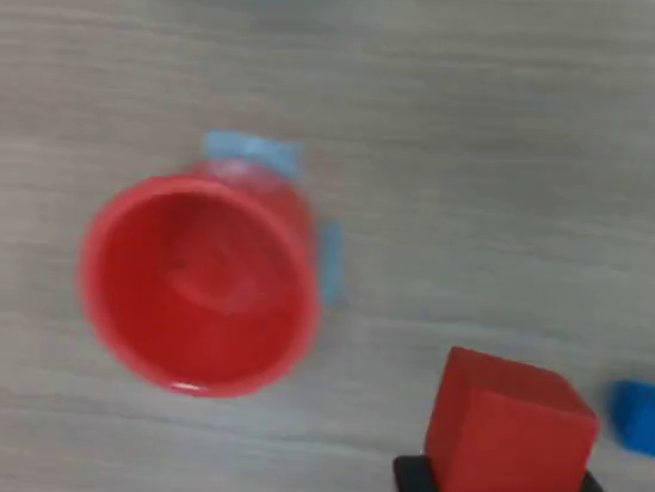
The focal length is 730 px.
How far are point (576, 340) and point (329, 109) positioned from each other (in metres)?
0.165

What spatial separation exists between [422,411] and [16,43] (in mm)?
264

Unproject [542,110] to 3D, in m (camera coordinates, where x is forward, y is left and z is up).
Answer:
(0.322, -0.095, 0.060)

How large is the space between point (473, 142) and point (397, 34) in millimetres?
59

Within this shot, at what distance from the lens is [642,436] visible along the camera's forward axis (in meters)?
0.342

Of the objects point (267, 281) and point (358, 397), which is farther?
point (358, 397)

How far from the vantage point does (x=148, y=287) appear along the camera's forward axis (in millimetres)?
339

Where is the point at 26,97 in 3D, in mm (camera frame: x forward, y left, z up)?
(346, 140, 69)

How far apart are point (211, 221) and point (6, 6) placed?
0.131m

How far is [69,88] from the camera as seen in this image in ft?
1.124

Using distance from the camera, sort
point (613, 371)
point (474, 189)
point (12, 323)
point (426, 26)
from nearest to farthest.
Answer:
point (426, 26), point (474, 189), point (613, 371), point (12, 323)

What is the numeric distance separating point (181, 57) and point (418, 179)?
0.396 feet

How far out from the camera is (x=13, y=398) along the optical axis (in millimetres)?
404

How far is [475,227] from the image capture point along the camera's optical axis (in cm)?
34.3

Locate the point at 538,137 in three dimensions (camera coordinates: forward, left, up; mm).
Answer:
(326, -95, 48)

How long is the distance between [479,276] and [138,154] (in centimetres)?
17.3

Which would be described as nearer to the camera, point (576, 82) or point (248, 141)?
point (576, 82)

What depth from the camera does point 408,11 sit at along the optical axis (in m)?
0.315

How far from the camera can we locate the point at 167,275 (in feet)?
1.166

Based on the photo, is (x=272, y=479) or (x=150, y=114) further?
(x=272, y=479)

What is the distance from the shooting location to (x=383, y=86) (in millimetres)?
326

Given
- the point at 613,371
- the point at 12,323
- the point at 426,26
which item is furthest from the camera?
the point at 12,323

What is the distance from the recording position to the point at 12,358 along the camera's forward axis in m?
0.396
